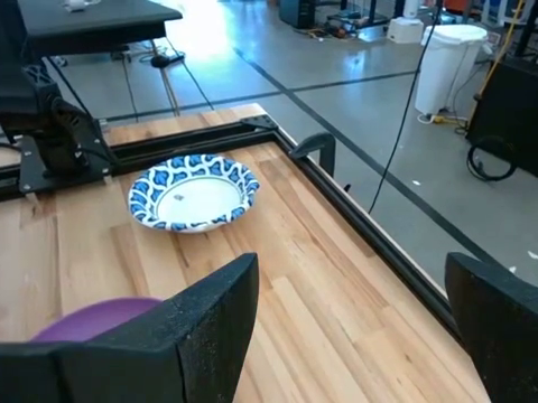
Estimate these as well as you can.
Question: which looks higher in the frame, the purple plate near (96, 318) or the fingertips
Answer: The fingertips.

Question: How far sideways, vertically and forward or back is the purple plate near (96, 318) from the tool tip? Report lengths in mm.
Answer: Left: 257 millimetres, down: 201 millimetres and forward: 228 millimetres.

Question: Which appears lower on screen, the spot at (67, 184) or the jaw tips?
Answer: The jaw tips.

